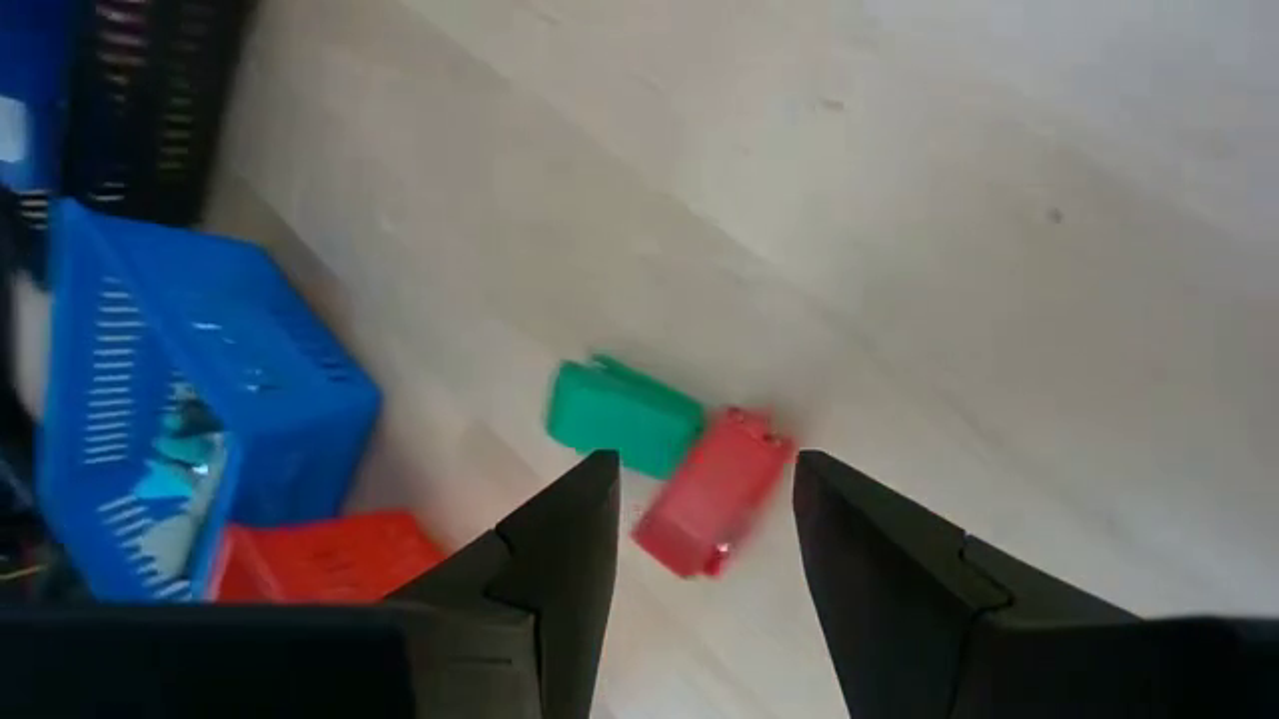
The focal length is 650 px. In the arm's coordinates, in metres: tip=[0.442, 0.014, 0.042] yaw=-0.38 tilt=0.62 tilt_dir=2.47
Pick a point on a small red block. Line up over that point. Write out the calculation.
Small red block: pixel (710, 492)
Where the gripper would land: (806, 418)
Gap right in the image ≈ -0.011 m
Gap up in the image ≈ -0.012 m
Image right, in the arm's axes = (cos(yaw), sin(yaw)) = (cos(-0.38), sin(-0.38)) = (0.929, -0.371)
Image up, in the arm's axes = (-sin(yaw), cos(yaw)) = (0.371, 0.929)
Move = gap right × image right + gap up × image up = -0.011 × (0.929, -0.371) + (-0.012) × (0.371, 0.929) = (-0.015, -0.007) m
New position = tip + move = (0.442, 0.014) + (-0.015, -0.007) = (0.427, 0.007) m
Distance to move = √((-0.015)² + (-0.007)²) = 0.017 m
Already lined up (within 0.02 m)? 0.017 < 0.02, so yes
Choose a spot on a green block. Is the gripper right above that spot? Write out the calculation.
Green block: pixel (624, 412)
Where the gripper would land: (806, 418)
Gap right in the image ≈ -0.038 m
Gap up in the image ≈ 0.000 m
Image right, in the arm's axes = (cos(yaw), sin(yaw)) = (cos(-0.38), sin(-0.38)) = (0.929, -0.371)
Image up, in the arm's axes = (-sin(yaw), cos(yaw)) = (0.371, 0.929)
Move = gap right × image right + gap up × image up = -0.038 × (0.929, -0.371) + 0.000 × (0.371, 0.929) = (-0.035, 0.014) m
New position = tip + move = (0.442, 0.014) + (-0.035, 0.014) = (0.407, 0.028) m
Distance to move = √((-0.035)² + 0.014²) = 0.038 m
Lined up (within 0.02 m)? 0.038 ≥ 0.02, so no
